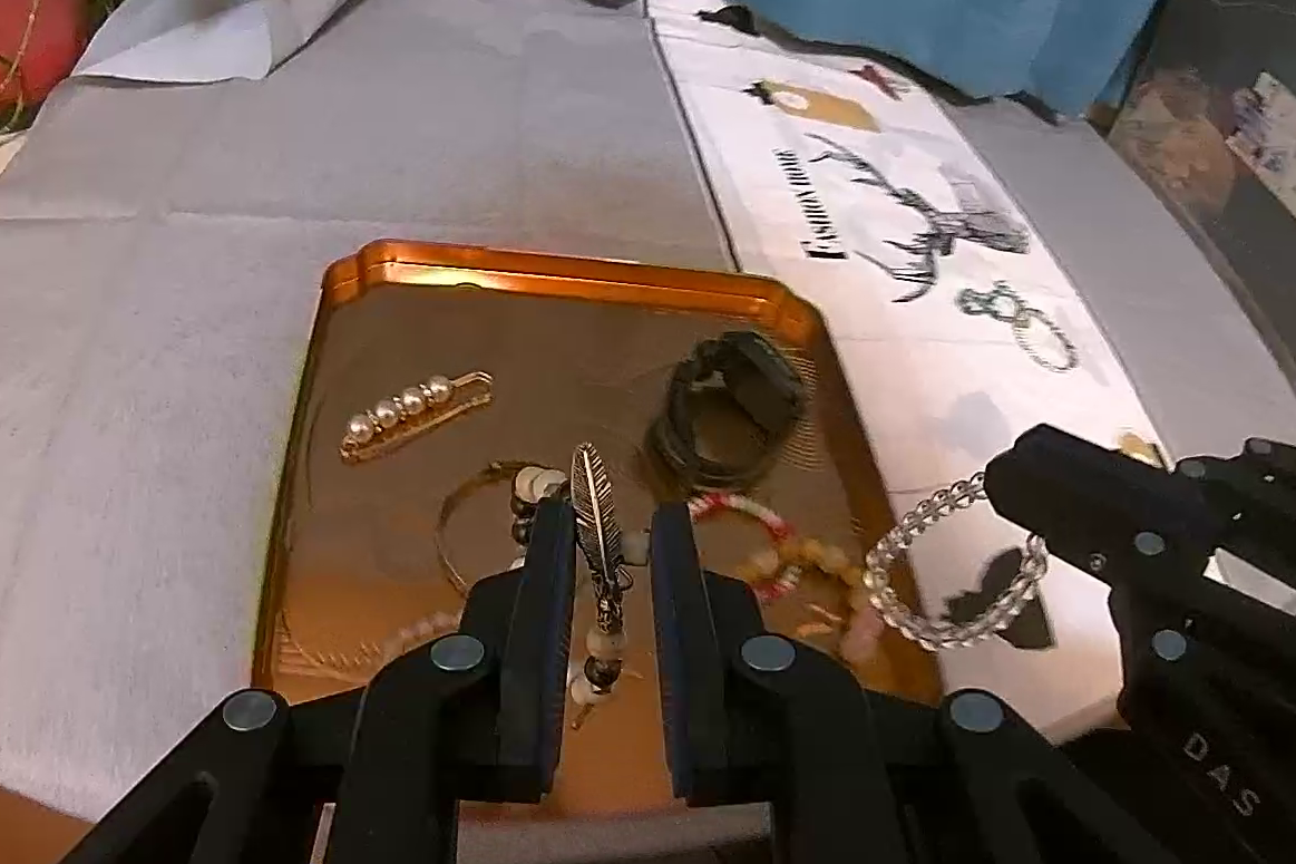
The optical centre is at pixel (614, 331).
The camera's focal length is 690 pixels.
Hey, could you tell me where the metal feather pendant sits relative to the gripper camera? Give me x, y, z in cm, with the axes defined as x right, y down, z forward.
[-0.3, 3.6, 13.3]

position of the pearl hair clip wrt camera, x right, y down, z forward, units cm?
[-8.4, 2.9, 28.0]

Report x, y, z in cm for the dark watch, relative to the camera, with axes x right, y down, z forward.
[5.3, 3.1, 30.4]

